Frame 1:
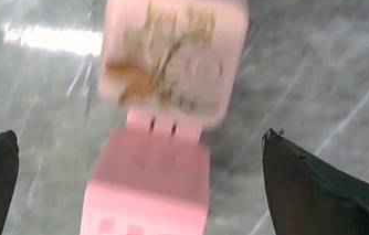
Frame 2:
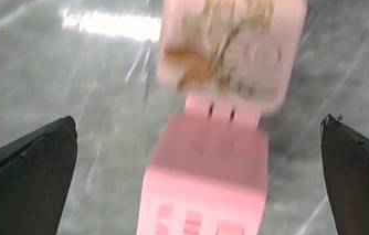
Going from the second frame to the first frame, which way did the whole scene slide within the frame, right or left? left
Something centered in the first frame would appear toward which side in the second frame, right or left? right
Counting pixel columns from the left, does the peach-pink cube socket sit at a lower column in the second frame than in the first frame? no
